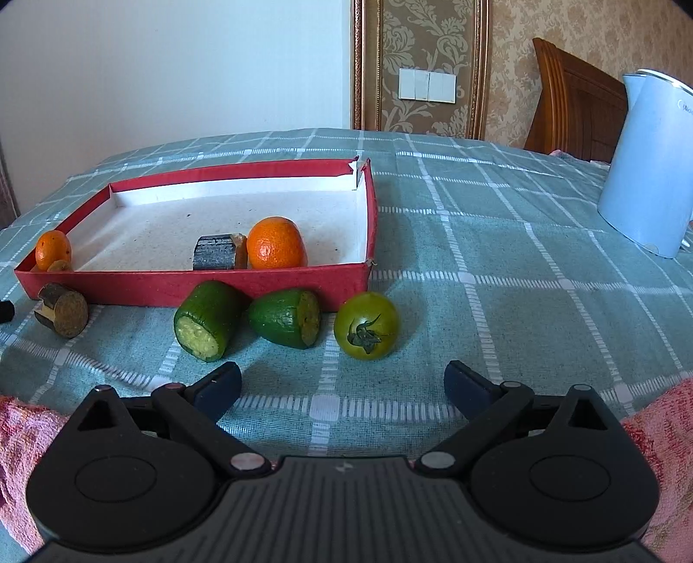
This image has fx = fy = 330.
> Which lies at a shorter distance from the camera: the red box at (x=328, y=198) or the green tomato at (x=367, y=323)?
the green tomato
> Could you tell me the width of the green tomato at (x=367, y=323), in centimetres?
3.1 centimetres
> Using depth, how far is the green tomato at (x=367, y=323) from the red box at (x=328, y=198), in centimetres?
19.8 centimetres
